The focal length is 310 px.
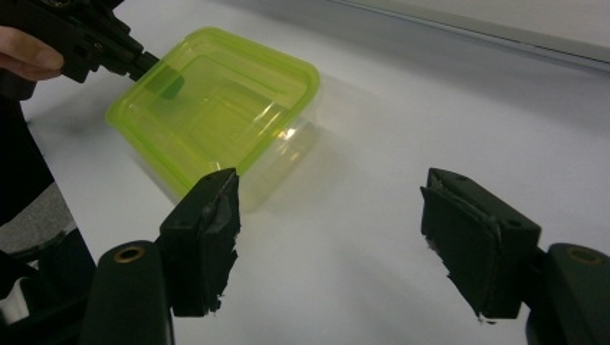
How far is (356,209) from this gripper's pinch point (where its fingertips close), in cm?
8.5

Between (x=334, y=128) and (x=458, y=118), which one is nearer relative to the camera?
(x=458, y=118)

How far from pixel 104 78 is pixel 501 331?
1.448ft

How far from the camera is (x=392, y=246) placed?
0.175 meters

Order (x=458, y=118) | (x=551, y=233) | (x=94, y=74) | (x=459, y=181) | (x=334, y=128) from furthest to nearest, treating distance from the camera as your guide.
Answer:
(x=94, y=74)
(x=334, y=128)
(x=458, y=118)
(x=551, y=233)
(x=459, y=181)

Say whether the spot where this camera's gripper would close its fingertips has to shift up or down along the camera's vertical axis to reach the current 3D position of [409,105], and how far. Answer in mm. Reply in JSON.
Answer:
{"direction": "up", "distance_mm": 53}

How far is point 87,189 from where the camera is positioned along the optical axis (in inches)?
11.18

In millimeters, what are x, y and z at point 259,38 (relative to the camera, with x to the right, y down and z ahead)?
(-45, -134, 312)

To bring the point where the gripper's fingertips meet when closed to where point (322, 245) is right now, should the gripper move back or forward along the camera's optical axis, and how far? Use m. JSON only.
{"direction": "forward", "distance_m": 0.076}

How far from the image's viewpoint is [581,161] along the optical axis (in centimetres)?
16.4

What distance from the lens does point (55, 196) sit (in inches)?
49.94

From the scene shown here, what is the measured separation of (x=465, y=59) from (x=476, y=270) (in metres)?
0.193

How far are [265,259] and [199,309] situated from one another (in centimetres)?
12.6

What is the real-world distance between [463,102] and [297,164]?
11.8cm

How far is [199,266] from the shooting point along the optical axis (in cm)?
6.9

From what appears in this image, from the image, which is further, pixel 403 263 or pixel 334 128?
pixel 334 128

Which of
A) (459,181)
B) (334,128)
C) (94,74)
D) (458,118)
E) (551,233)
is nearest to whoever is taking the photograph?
(459,181)

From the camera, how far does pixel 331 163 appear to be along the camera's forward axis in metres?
0.215

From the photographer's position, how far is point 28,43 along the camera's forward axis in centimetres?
22.0

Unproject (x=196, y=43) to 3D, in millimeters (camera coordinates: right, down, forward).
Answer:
(-98, -117, 283)

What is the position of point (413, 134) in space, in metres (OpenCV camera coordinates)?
(0.072, -0.025, 0.205)

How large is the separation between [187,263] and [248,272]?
134 millimetres

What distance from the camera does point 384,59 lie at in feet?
0.805

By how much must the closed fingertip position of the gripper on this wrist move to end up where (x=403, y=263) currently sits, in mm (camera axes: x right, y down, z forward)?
(45, 43, 56)

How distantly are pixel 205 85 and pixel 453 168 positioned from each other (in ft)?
0.698

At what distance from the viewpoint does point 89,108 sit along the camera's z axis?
0.349m
